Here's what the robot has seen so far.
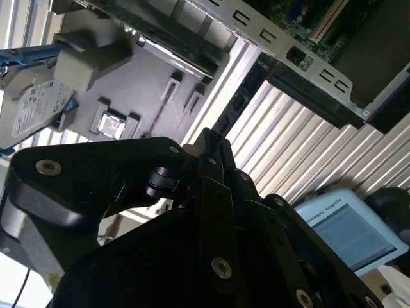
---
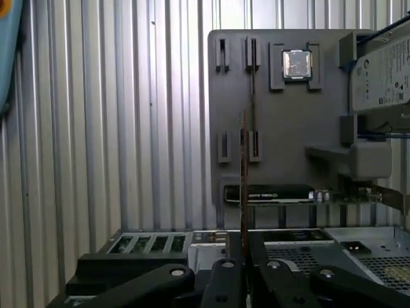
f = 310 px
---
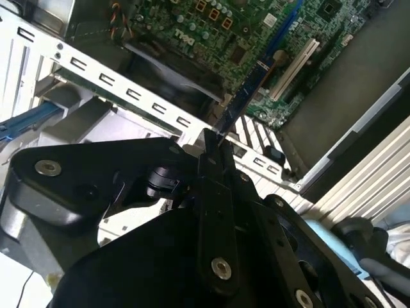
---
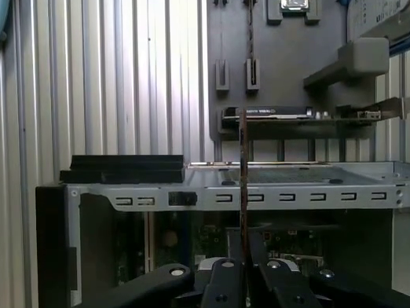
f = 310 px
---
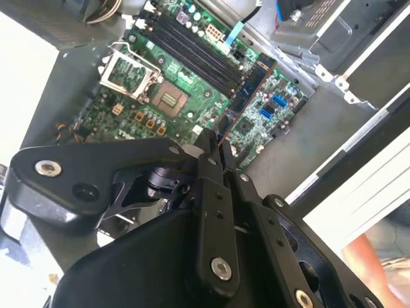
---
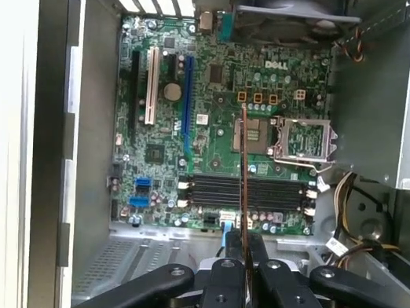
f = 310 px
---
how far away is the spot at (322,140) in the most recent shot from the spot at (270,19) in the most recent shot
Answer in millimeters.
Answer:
164
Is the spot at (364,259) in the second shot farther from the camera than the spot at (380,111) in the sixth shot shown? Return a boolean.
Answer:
true
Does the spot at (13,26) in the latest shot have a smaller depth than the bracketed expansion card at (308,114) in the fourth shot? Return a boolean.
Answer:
false
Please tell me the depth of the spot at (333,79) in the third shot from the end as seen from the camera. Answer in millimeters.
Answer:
309
